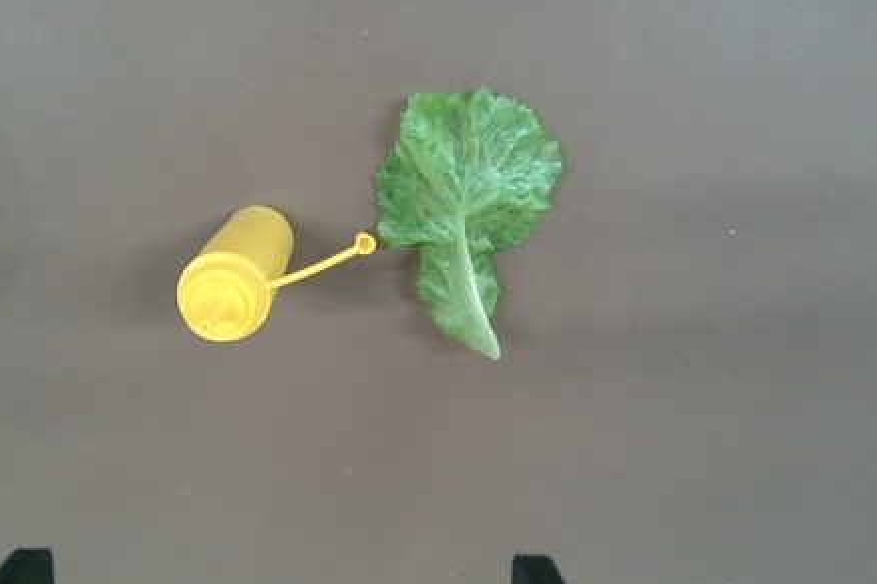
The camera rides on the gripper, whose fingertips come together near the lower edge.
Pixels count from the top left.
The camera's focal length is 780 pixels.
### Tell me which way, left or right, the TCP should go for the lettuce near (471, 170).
right

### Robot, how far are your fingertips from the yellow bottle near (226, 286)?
22.8cm

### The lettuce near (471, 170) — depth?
49.2cm

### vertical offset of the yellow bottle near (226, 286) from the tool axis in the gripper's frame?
up 3.6cm

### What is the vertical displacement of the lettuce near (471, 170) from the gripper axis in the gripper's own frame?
up 9.6cm

